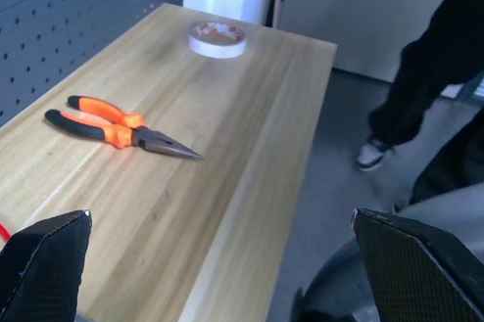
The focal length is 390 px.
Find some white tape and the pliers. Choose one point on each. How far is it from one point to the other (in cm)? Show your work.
White tape: at (212, 39), depth ~ 52.1 cm
Pliers: at (124, 128), depth ~ 36.3 cm
Gap across the image ~ 17.2 cm
Depth gap = 52.1 - 36.3 = 15.8 cm
Total distance = sqrt(gap across the image**2 + depth gap**2) = sqrt(17.2**2 + 15.8**2) = 23.4 cm
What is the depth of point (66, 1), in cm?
42.6
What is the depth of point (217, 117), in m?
0.421
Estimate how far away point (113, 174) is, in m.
0.342
